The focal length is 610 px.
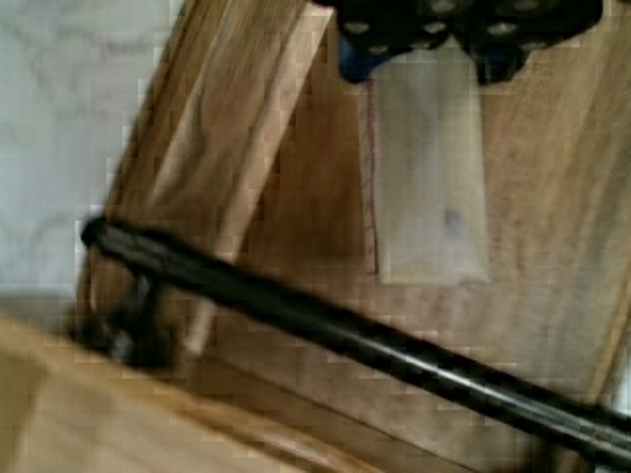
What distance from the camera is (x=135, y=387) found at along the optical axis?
0.884ft

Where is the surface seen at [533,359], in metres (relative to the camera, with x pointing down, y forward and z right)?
(0.068, 0.342, 0.120)

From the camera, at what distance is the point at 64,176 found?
397 millimetres

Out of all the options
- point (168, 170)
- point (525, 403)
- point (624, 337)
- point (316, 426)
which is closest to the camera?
point (525, 403)

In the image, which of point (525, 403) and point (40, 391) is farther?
point (40, 391)

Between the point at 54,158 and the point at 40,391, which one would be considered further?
the point at 54,158

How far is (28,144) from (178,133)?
110 mm

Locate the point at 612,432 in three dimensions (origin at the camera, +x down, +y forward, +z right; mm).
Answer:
(86, 273, 130)

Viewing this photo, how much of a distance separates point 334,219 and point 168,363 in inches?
4.94

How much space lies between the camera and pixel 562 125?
1.153 ft

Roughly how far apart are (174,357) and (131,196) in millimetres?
105

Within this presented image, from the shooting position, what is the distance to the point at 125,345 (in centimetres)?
28.7

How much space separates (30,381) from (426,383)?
0.222 metres

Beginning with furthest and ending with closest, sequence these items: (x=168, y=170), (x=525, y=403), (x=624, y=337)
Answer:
(x=168, y=170), (x=624, y=337), (x=525, y=403)

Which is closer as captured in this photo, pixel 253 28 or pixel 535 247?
pixel 535 247

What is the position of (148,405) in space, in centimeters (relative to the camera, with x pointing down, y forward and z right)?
(7.5, 26.9, -7.4)

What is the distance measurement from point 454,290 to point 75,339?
0.204 metres

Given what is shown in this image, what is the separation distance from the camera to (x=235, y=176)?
371mm

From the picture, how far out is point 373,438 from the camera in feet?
1.096

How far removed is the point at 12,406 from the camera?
0.332m

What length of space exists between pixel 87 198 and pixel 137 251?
0.118 metres

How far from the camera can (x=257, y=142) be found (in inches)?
14.61

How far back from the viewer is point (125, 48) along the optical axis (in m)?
0.402
